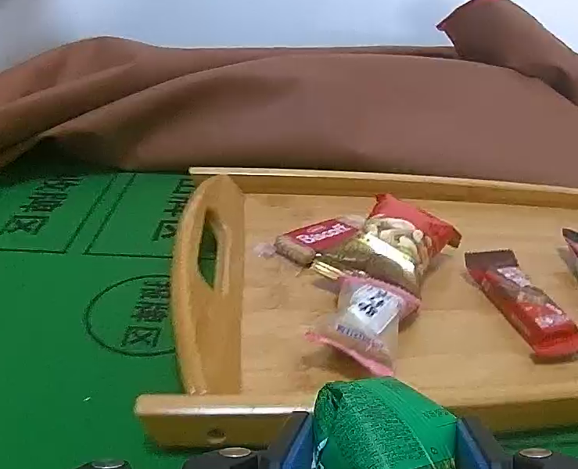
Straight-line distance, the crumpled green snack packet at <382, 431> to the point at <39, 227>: 349 mm.
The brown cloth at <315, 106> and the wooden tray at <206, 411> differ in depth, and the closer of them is the wooden tray.
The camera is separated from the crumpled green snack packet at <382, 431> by 133 mm.
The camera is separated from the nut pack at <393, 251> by 317 mm.
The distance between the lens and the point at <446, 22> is 774 mm.
